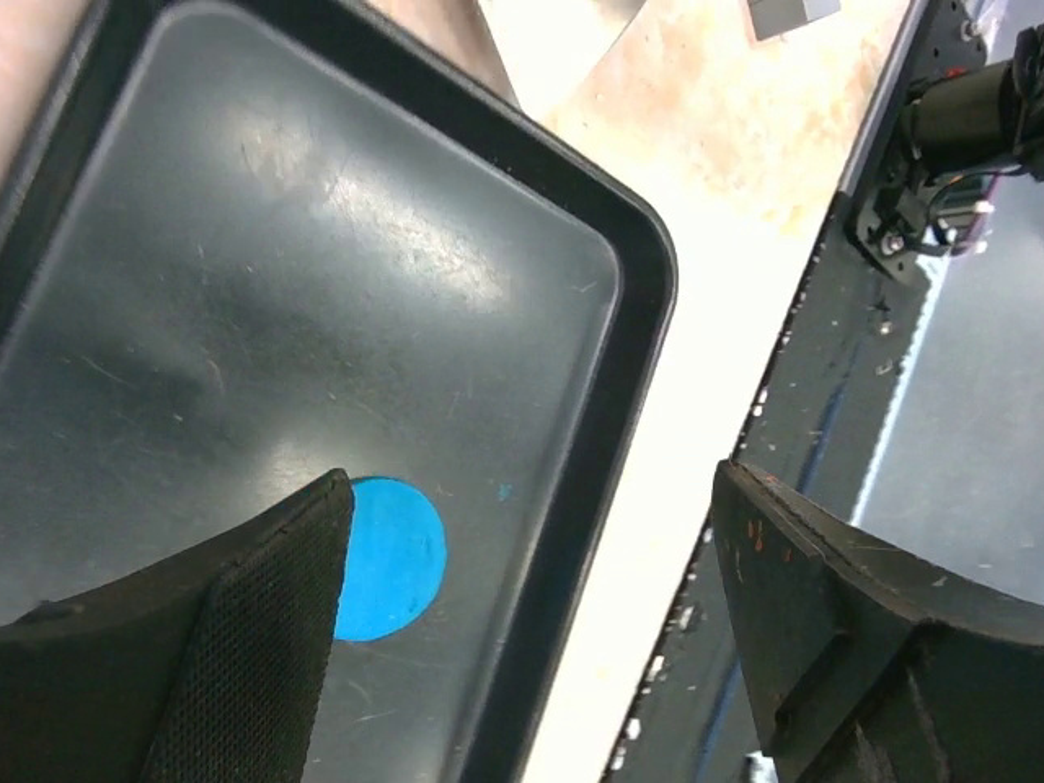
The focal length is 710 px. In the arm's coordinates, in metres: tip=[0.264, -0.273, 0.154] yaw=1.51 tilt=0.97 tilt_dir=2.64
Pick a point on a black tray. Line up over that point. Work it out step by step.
Black tray: pixel (309, 276)
Spot straight below the gripper: (344, 431)
Offset right in the image: about -0.015 m
Offset up in the image: about 0.057 m
Image right, in the arm's axes = (cos(yaw), sin(yaw)) = (cos(1.51), sin(1.51)) = (0.061, 0.998)
Image up, in the arm's axes = (-sin(yaw), cos(yaw)) = (-0.998, 0.061)
Move = offset right * image right + offset up * image up = -0.015 * (0.061, 0.998) + 0.057 * (-0.998, 0.061) = (-0.058, -0.011) m
Goal = tip + move = (0.264, -0.273) + (-0.058, -0.011) = (0.206, -0.284) m
Length of the move = sqrt((-0.058)^2 + (-0.011)^2) = 0.059 m
Already lined up (within 0.02 m)? 0.059 >= 0.02, so no
